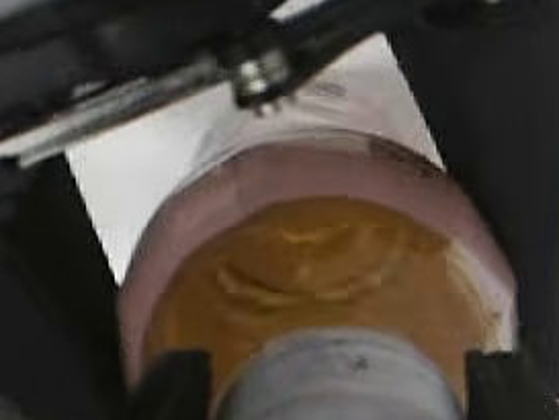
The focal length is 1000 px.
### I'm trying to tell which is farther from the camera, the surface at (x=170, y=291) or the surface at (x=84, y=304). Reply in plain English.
Of the surface at (x=170, y=291) and the surface at (x=84, y=304), the camera is farther from the surface at (x=84, y=304).

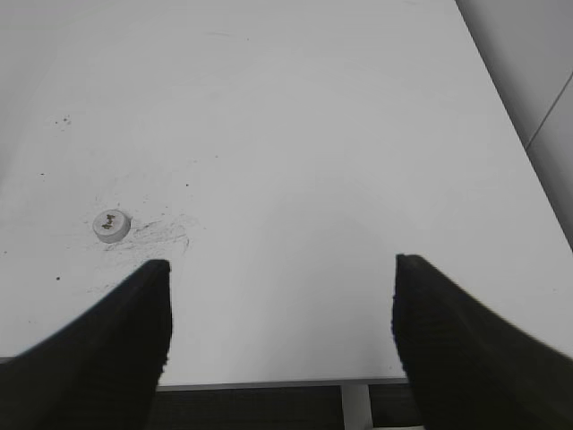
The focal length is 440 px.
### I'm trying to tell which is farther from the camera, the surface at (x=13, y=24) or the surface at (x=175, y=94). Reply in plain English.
Of the surface at (x=13, y=24) and the surface at (x=175, y=94), the camera is farther from the surface at (x=13, y=24).

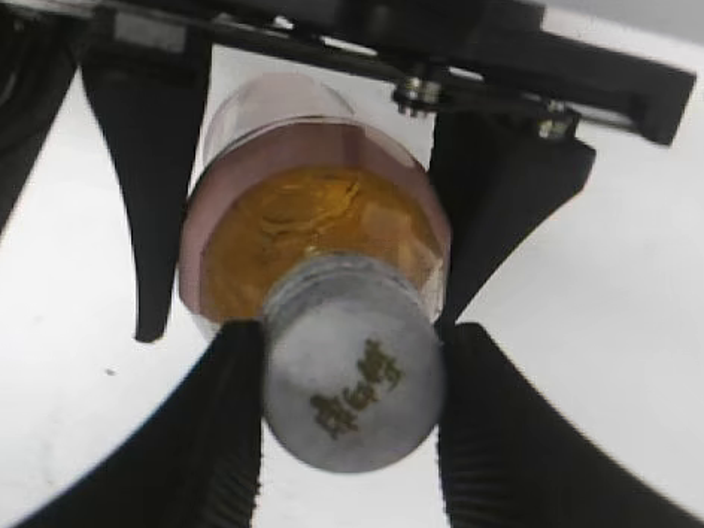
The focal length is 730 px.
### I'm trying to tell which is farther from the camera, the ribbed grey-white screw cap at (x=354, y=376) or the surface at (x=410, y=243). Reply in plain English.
Of the ribbed grey-white screw cap at (x=354, y=376) and the surface at (x=410, y=243), the camera is farther from the surface at (x=410, y=243).

